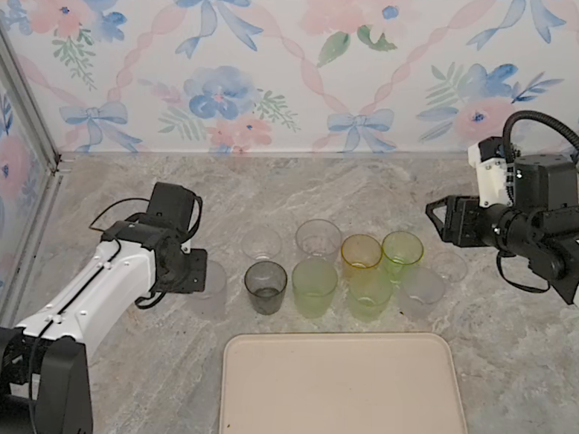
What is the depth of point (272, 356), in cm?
95.9
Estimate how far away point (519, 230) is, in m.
0.676
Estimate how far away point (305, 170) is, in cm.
123.4
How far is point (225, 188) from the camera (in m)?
1.202
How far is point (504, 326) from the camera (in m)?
0.986
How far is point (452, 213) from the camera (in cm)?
74.8
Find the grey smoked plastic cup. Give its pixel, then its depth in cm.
(266, 284), 104.2 cm
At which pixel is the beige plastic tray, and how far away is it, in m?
(309, 420), 0.869 m
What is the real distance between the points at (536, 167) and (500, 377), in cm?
44.1
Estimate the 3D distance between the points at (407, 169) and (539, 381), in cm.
51.7
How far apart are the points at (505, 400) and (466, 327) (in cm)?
13.6
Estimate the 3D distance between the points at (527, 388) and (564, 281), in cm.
40.0
